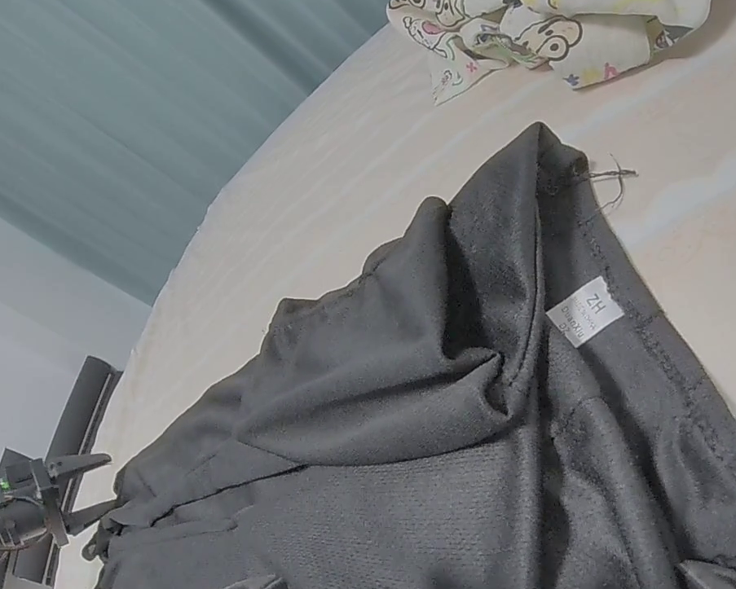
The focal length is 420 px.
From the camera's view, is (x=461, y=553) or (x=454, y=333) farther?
(x=454, y=333)

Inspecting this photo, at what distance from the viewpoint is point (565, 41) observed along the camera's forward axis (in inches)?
7.15

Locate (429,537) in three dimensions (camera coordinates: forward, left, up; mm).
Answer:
(105, -15, -67)

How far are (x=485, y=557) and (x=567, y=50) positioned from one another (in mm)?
219

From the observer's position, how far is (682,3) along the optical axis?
138 mm

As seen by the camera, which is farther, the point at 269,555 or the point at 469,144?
the point at 469,144

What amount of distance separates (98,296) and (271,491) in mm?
2655

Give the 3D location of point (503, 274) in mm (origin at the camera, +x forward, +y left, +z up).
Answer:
(142, -46, 8)

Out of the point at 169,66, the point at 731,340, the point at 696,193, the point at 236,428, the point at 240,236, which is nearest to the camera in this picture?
the point at 731,340

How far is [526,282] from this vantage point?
13.2 centimetres

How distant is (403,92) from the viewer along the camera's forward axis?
452 mm

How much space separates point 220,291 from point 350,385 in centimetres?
46.5

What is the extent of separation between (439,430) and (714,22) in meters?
0.237

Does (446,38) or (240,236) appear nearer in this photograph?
(446,38)

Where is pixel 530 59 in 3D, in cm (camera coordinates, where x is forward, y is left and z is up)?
(23.6, -9.2, 14.9)

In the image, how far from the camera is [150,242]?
7.193ft

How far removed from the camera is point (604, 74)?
7.17 inches

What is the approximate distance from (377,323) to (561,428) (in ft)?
0.305

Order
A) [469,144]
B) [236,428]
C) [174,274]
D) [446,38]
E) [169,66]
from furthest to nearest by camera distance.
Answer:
[169,66] → [174,274] → [446,38] → [469,144] → [236,428]

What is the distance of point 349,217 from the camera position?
0.338 metres

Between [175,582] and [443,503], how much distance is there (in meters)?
0.214

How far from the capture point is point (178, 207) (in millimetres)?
2029

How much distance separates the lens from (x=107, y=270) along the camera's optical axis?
2336mm
